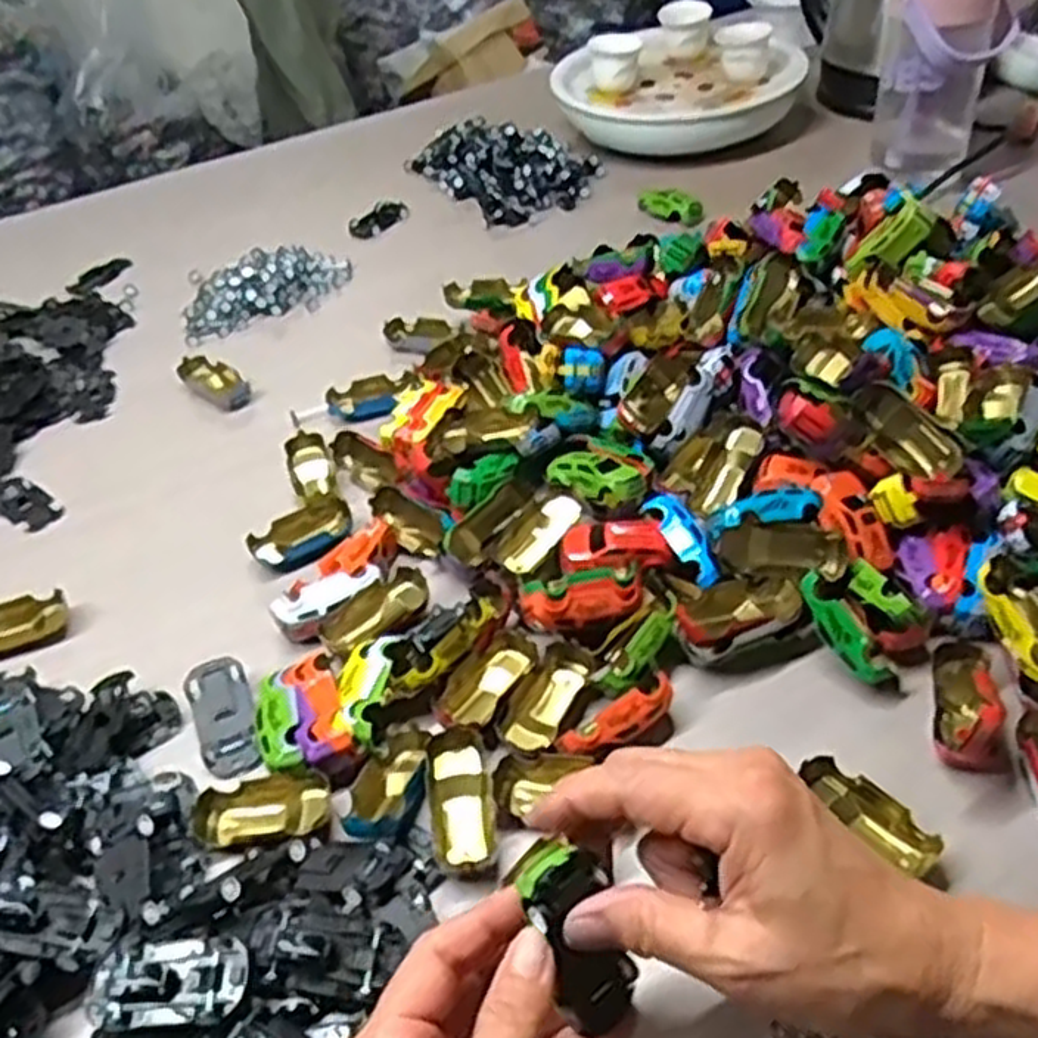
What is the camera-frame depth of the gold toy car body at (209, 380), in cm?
74.5
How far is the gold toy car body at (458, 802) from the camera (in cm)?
45.6
